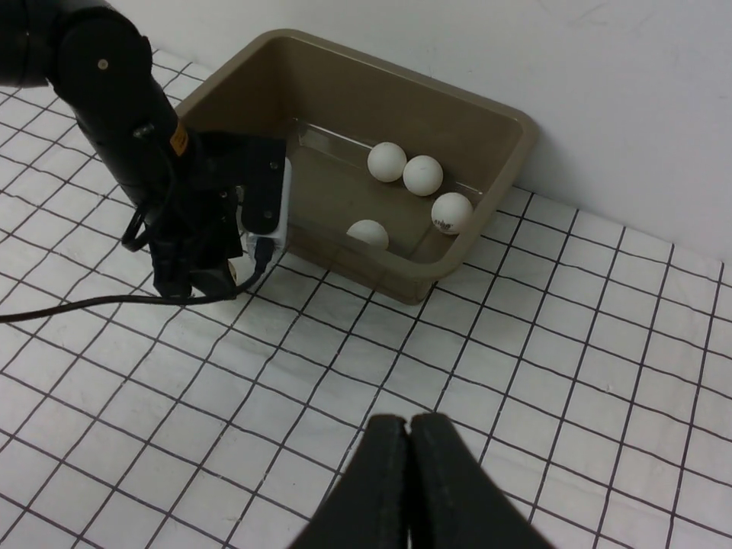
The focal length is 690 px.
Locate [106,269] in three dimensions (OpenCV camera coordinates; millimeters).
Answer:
(-243, -4, 658)

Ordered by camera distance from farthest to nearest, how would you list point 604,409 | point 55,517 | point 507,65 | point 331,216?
1. point 331,216
2. point 507,65
3. point 604,409
4. point 55,517

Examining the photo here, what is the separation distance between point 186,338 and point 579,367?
34.1cm

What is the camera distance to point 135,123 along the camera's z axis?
406 mm

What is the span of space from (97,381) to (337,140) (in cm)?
35.7

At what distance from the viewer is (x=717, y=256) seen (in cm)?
66.5

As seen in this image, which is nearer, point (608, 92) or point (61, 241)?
point (608, 92)

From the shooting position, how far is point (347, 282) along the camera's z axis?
0.647 metres

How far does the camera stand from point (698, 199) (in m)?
0.631

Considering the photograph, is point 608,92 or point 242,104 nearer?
point 608,92

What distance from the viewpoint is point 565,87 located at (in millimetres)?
621

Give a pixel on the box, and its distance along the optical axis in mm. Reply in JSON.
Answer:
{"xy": [507, 121], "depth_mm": 654}

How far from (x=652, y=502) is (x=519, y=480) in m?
0.100

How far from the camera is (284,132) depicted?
0.776 meters

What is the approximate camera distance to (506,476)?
52.7cm

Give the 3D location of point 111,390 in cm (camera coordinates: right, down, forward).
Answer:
(-20.8, 9.5, 57.3)

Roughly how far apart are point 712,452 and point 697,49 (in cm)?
31.7

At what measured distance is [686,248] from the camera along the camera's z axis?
67.7 centimetres
